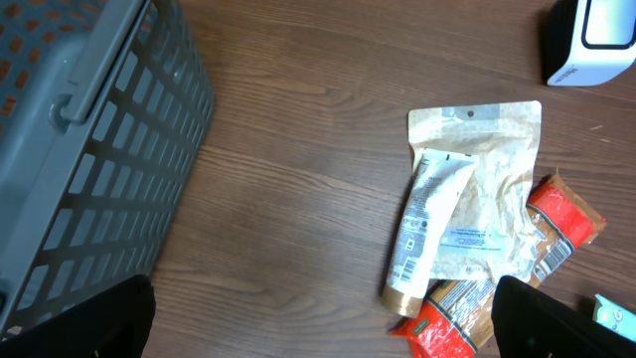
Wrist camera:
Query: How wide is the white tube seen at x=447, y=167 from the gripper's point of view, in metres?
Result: Looks like 0.05 m.
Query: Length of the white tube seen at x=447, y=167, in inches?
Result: My estimate is 8 in.
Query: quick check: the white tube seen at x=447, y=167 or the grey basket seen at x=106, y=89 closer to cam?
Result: Should be the grey basket.
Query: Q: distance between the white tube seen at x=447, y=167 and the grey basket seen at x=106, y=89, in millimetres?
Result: Around 365 mm.
